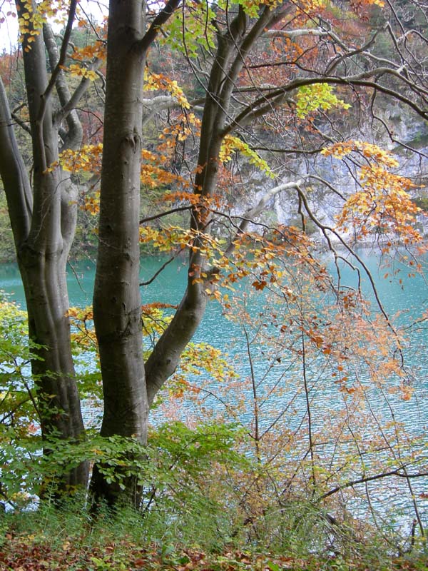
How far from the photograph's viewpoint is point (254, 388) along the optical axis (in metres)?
6.12

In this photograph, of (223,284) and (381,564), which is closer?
(381,564)

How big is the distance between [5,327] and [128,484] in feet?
6.29

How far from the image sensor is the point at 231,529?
318 centimetres

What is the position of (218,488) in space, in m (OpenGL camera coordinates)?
(0.04, -1.68, -4.10)

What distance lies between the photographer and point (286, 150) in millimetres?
4113

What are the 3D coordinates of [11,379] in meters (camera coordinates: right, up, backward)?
(-1.65, -0.77, -4.05)

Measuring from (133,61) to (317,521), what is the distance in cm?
310

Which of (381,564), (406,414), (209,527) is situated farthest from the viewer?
(406,414)

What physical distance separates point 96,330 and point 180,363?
2111 mm

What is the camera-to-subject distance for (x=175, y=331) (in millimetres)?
4062

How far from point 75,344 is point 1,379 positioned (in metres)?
1.14

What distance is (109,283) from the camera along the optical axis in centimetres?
333

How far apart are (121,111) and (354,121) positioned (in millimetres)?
7645

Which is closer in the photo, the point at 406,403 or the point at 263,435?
the point at 263,435

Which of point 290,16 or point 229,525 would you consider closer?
point 229,525

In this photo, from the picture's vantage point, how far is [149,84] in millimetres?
4137

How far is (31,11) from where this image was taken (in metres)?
3.76

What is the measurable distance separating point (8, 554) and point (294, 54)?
18.0ft

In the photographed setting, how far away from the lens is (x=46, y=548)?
2.51 metres

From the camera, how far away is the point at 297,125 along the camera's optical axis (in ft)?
17.3

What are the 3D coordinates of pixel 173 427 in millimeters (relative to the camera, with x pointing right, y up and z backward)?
(-339, -1193, -4168)

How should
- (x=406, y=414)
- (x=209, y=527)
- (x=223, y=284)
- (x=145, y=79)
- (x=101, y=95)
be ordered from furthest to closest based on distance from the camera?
1. (x=406, y=414)
2. (x=101, y=95)
3. (x=145, y=79)
4. (x=223, y=284)
5. (x=209, y=527)
